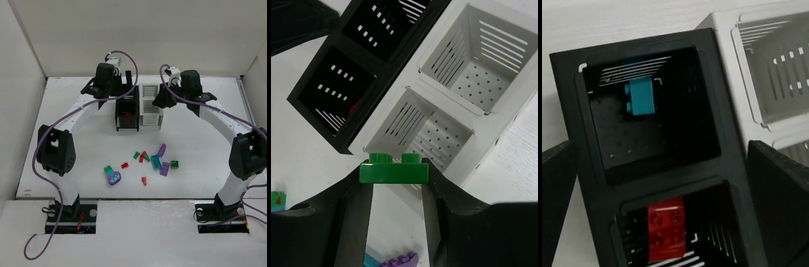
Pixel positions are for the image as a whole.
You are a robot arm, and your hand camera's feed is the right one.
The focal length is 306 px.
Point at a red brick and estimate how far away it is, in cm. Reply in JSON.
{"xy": [667, 229], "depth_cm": 25.4}
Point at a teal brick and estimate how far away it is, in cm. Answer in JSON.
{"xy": [640, 96], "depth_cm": 26.4}
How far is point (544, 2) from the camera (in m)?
0.31
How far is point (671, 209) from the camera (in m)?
0.26
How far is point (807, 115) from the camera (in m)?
0.22
